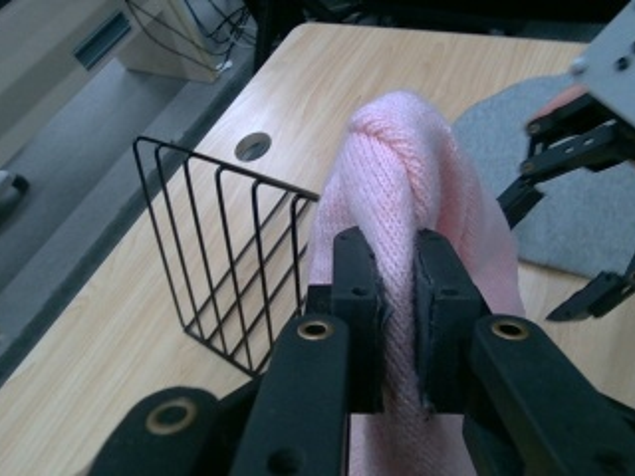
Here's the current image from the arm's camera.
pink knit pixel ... (399, 328)
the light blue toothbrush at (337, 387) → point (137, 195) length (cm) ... Light blue toothbrush not found.
